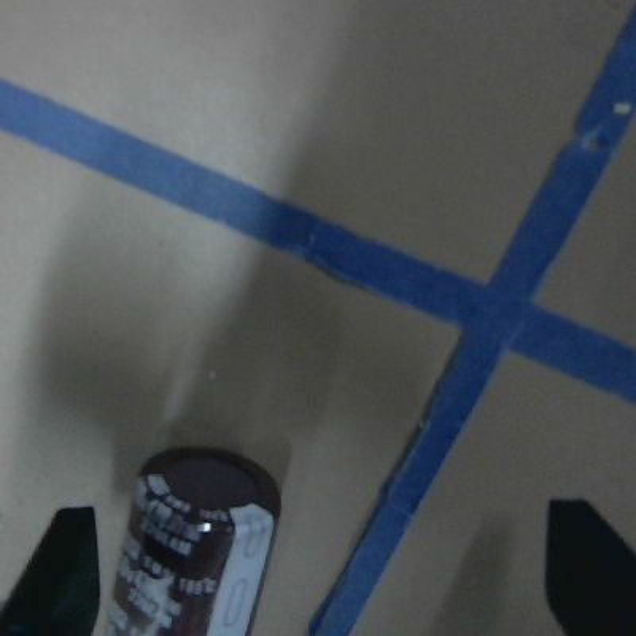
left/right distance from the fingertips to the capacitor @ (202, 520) 2.3 centimetres left
